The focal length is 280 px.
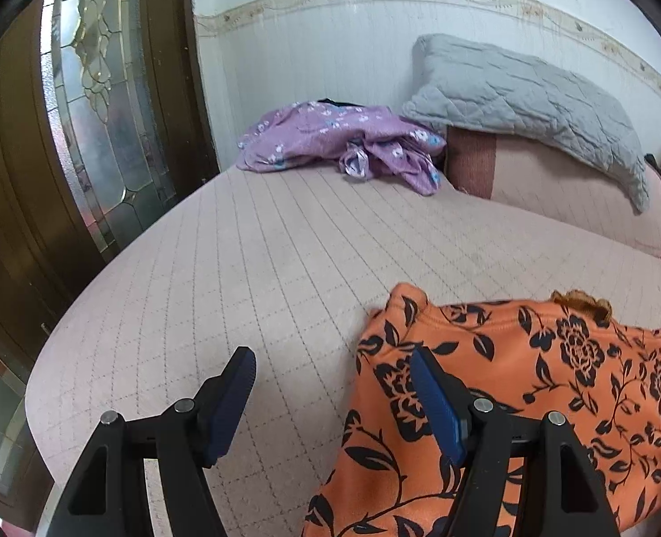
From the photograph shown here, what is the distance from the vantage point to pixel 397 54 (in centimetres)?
61.8

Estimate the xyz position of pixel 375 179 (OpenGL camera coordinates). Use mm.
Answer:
(87, 171, -505)

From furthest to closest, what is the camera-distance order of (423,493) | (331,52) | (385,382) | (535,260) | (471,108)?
(331,52) → (471,108) → (535,260) → (385,382) → (423,493)

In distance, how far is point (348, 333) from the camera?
25.6cm

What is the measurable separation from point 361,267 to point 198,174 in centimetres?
90.3

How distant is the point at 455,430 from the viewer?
0.210ft

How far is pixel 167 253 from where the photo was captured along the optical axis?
0.384 m

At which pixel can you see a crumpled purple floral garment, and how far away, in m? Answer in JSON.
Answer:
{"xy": [332, 144], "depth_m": 0.483}

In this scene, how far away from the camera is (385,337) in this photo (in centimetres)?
20.8

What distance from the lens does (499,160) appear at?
0.466 metres

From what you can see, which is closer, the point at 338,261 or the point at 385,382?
the point at 385,382

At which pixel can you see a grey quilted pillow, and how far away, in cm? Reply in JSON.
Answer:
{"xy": [532, 106], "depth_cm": 34.4}

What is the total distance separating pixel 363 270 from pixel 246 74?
950 millimetres

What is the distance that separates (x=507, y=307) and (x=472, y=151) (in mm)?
407

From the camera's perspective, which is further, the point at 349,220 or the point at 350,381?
the point at 349,220

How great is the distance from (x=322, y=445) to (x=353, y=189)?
0.416m

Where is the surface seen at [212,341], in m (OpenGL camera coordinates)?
(-0.120, -0.073, -0.252)

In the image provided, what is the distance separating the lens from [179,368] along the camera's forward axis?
0.741 feet

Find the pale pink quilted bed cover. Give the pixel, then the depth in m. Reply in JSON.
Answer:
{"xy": [252, 258], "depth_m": 0.352}

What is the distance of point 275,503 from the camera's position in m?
0.136
